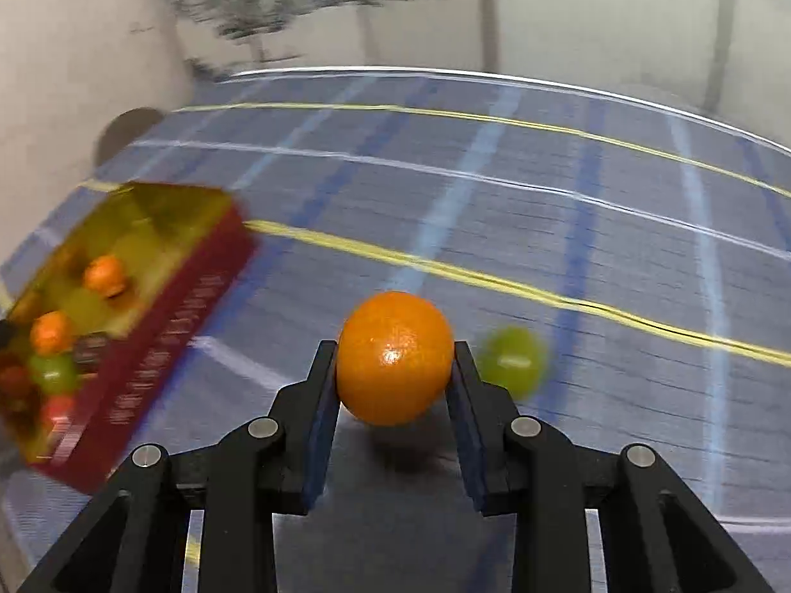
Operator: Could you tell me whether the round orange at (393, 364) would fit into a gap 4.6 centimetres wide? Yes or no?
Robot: Yes.
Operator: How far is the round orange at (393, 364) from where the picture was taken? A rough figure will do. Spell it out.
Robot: Ten centimetres.
